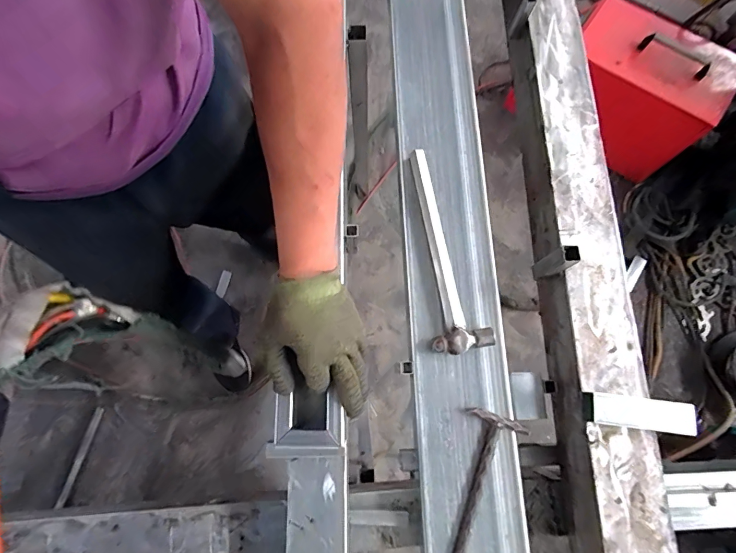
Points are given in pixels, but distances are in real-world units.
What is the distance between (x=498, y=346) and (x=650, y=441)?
0.23 meters

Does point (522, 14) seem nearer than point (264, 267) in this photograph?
Yes

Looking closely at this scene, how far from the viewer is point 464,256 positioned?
668 millimetres

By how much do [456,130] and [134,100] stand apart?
51.5 centimetres

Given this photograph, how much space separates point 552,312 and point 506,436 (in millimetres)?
206

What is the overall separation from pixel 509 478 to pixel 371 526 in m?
0.22

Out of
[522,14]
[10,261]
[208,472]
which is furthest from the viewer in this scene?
[10,261]

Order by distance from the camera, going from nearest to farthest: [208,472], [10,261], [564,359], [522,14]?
[564,359], [522,14], [208,472], [10,261]

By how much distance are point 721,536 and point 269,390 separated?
1355 millimetres

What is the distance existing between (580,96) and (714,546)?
1330 mm

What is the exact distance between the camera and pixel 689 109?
3.711 ft

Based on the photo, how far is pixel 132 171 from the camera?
19.59 inches

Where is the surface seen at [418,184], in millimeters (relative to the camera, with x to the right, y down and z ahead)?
(87, -158, 695)

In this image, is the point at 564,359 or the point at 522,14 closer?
the point at 564,359

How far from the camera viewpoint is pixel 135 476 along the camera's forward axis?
122.0 cm

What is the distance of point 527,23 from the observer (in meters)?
0.74

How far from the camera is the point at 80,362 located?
125.5cm

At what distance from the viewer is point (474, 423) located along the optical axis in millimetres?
604

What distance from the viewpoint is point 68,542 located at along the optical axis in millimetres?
609

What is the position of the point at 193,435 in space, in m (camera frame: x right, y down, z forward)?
(-0.533, 0.485, 1.232)

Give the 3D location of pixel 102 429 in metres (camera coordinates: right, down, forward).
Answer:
(-0.829, 0.479, 1.257)

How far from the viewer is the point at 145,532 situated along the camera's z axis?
0.61m

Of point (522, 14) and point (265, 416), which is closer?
point (522, 14)
